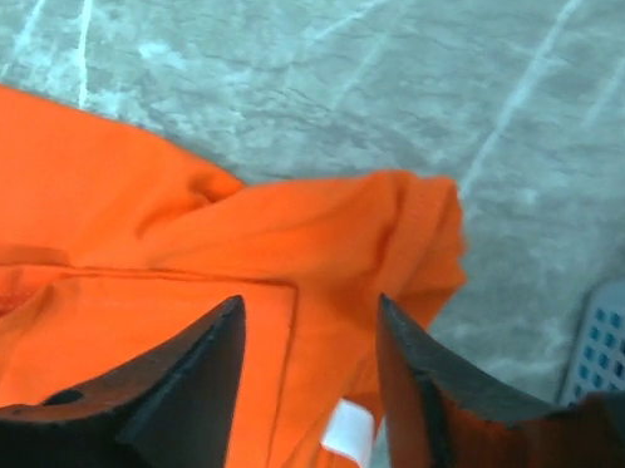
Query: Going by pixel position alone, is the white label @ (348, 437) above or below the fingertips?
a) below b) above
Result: a) below
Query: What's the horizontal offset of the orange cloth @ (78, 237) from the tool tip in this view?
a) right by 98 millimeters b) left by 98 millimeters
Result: b) left by 98 millimeters
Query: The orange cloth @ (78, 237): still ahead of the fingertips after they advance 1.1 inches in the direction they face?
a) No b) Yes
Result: b) Yes
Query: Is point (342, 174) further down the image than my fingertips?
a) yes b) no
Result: b) no
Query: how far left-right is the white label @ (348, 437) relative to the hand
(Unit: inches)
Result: Right by 0.6 inches.
